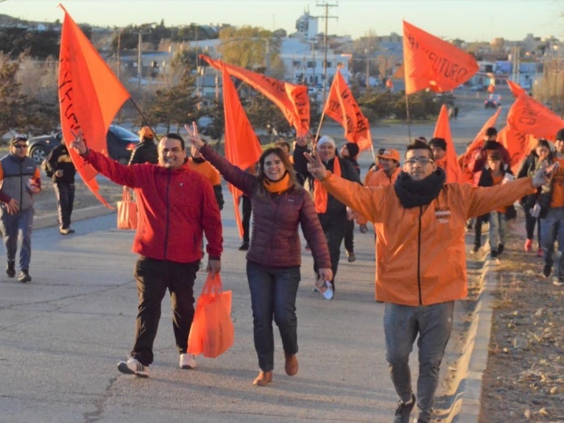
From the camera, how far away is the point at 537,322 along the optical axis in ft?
31.6

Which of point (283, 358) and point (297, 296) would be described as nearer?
point (283, 358)

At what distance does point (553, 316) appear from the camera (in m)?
9.97

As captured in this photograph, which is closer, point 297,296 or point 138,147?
point 297,296

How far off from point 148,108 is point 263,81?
80.1 ft

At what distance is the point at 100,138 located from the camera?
9.76 meters

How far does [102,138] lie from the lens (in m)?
9.79

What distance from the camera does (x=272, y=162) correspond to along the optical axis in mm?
7172

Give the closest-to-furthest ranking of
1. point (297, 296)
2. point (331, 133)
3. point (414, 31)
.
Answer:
point (297, 296) < point (414, 31) < point (331, 133)

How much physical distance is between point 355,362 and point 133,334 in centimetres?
204

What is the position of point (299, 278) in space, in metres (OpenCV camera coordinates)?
(0.13, 0.50, 7.50)

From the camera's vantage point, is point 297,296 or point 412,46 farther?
point 412,46

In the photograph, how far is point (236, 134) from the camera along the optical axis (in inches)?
456

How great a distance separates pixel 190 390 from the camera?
23.4ft

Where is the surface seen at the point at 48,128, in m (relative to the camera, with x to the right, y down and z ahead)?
(-5.45, -1.93, 23.40)

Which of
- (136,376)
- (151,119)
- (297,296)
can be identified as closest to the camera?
(136,376)

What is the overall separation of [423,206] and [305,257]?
26.5 feet

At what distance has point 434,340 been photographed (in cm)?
589

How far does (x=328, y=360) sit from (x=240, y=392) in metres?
1.27

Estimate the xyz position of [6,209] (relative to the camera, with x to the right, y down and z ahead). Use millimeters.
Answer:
(-3140, -23, 11422)

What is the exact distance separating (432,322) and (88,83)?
520 centimetres

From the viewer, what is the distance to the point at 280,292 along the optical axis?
7.29m

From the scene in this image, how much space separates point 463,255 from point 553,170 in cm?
73
